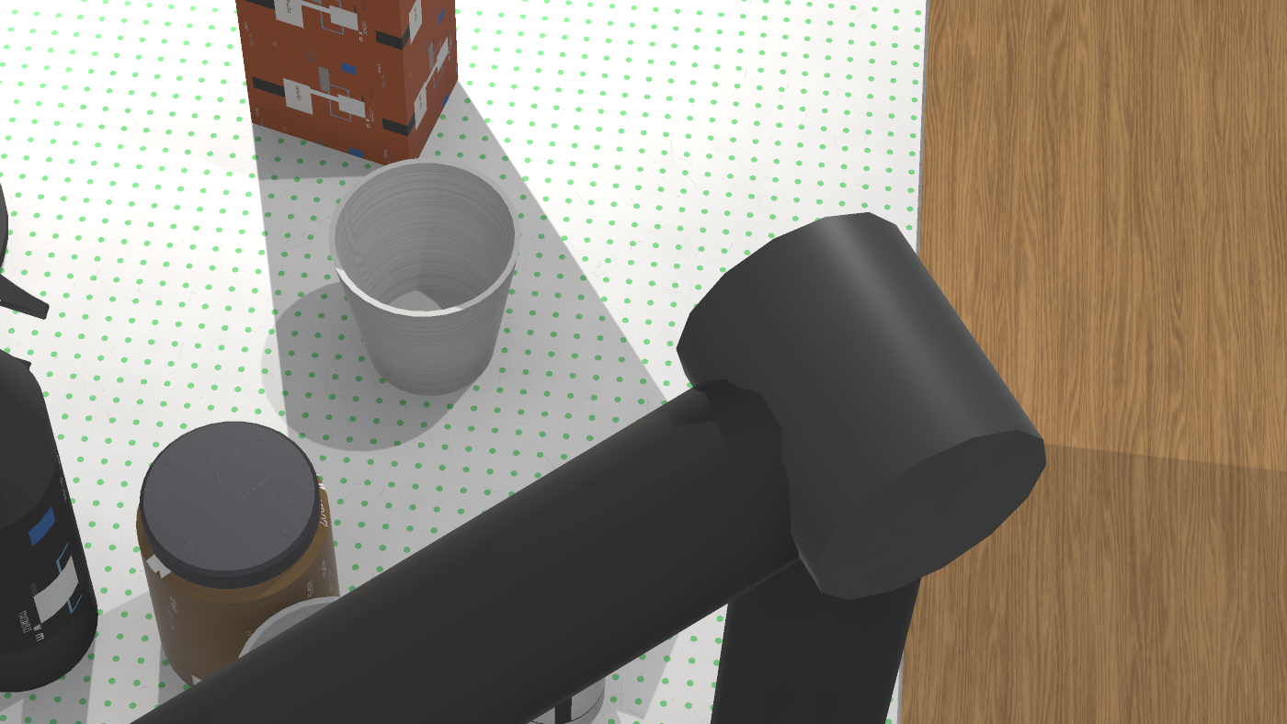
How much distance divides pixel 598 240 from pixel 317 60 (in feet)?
0.559

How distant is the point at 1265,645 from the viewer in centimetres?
233.8

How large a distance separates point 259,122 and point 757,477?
0.914m

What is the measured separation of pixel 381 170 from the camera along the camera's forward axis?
1.540m

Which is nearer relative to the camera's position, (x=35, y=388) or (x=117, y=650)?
(x=35, y=388)

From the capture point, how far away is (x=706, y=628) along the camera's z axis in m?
1.518

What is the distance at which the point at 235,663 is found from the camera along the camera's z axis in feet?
2.666

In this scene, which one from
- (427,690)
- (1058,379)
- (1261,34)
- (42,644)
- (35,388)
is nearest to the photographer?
(427,690)

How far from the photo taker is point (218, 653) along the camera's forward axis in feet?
4.732

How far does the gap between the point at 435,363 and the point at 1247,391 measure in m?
1.070

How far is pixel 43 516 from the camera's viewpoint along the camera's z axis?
138.6 centimetres

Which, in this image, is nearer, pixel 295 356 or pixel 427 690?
pixel 427 690

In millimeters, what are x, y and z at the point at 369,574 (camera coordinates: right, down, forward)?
(-132, 102, 1529)

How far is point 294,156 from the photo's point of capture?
1.658 m

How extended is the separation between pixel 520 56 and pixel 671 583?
3.049 feet

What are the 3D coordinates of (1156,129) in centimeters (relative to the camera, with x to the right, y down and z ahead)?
(41.6, -18.9, 258.6)

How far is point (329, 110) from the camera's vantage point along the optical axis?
1.632 meters
